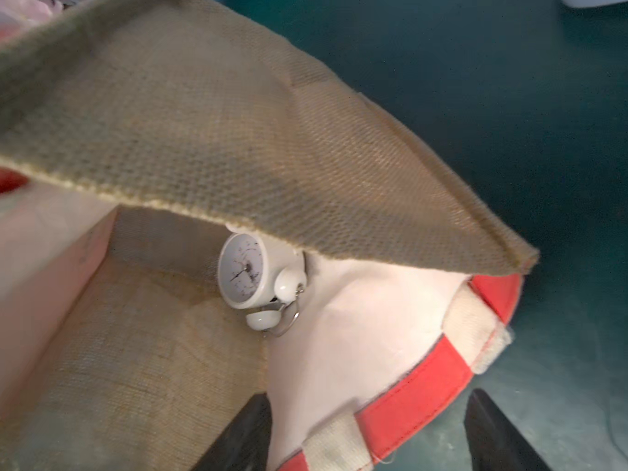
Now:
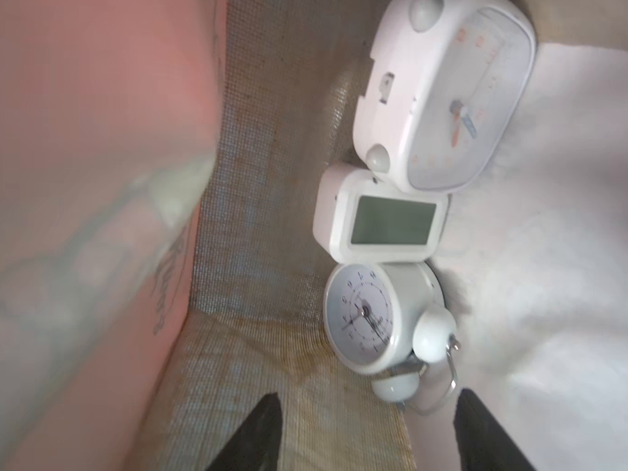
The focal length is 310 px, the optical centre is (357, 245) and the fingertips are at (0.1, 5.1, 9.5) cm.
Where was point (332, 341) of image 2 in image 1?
[221, 289]
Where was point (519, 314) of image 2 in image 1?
[342, 272]
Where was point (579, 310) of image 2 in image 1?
[368, 268]
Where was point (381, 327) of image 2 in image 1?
[257, 278]
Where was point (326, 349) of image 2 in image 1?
[216, 295]
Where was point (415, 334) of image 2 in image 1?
[276, 282]
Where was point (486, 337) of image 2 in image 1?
[324, 287]
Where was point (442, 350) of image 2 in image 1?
[293, 293]
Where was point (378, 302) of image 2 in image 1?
[257, 261]
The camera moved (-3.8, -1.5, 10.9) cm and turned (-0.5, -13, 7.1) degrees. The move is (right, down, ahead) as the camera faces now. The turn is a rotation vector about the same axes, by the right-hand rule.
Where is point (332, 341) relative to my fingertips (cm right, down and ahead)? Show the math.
In image 1: (221, 289)
Lens distortion: small
Without the rotation = (221, 289) rotated by (0.5, 13, -7.1) degrees = (304, 295)
Disparity in y = 295 - 341 = -46 px
Pixels from centre = 295 - 245 = 50 px
Depth = (focal length × move down - pixels from centre × move ahead) / disparity = (310 × (-1.5) - 50 × 10.9) / (-46) = (-465 - 545) / (-46) = -1010 / (-46) = 22.0 cm
Right of the camera ≈ -1.8 cm
Down from the camera ≈ 6.3 cm
From the fingertips = (right, down, depth) - fingertips = (-1.8, 6.3, 22.0) - (0.1, 5.1, 9.5) = (-1.9, 1.2, 12.5) cm
Between the fingers? no
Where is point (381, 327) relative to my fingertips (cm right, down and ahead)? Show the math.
In image 1: (257, 278)
Lens distortion: small
Without the rotation = (257, 278) rotated by (0.5, 13, -7.1) degrees = (335, 281)
Disparity in x = 335 - 381 = -46 px
Pixels from centre = 335 - 357 = -22 px
Depth = (focal length × move right - pixels from centre × move ahead) / disparity = (310 × (-3.8) - (-22) × 10.9) / (-46) = (-1178 - (-239.8)) / (-46) = -938.2 / (-46) = 20.4 cm
Right of the camera ≈ 1.6 cm
Down from the camera ≈ 5.0 cm
From the fingertips = (right, down, depth) - fingertips = (1.6, 5.0, 20.4) - (0.1, 5.1, 9.5) = (1.5, -0.1, 10.9) cm
Between the fingers? no
